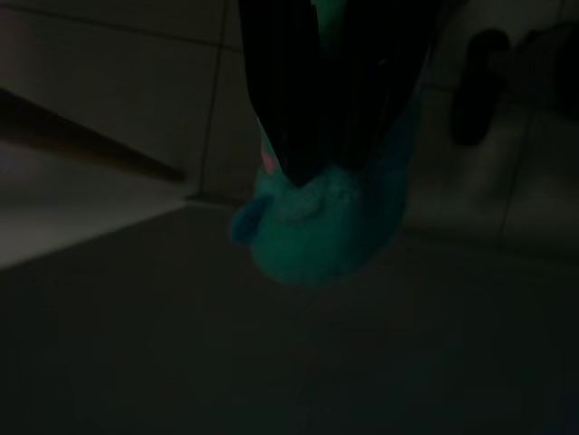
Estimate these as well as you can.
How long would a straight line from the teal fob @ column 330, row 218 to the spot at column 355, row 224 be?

7 mm

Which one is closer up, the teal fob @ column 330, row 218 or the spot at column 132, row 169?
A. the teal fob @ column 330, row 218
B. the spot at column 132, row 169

A.

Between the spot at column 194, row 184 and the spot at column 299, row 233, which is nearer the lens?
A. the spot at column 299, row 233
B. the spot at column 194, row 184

A.

